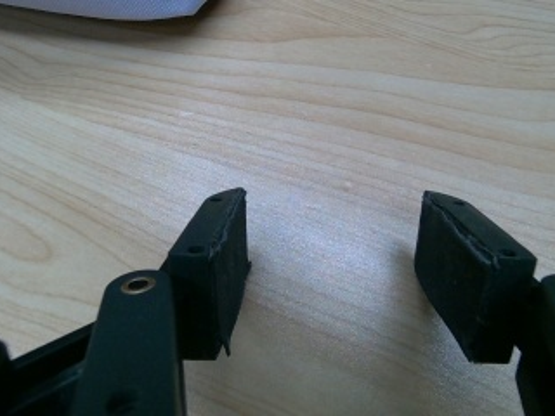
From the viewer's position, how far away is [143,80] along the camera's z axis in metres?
0.15

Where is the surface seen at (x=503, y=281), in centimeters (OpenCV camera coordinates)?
(4.1, 1.3, 6.5)

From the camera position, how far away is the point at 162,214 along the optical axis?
118 mm

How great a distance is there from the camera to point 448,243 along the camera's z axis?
78 mm

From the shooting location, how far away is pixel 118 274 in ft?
0.36

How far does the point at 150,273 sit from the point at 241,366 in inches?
1.58

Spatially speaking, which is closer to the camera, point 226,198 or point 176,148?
point 226,198

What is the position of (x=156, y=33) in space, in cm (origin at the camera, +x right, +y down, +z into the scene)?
(-5.1, -7.4, 16.2)

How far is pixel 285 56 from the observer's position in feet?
0.50

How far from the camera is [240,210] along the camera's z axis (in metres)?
0.09

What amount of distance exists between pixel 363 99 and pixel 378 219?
5.0 centimetres

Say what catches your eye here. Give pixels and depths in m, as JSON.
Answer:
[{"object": "table", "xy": [368, 104], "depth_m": 0.137}]

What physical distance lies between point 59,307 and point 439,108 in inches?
5.42

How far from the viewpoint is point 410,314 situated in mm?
99

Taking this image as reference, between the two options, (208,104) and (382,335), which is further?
(208,104)

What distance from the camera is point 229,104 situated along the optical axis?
5.49 inches

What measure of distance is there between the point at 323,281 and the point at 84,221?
75mm

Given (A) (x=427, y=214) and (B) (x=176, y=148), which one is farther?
(B) (x=176, y=148)
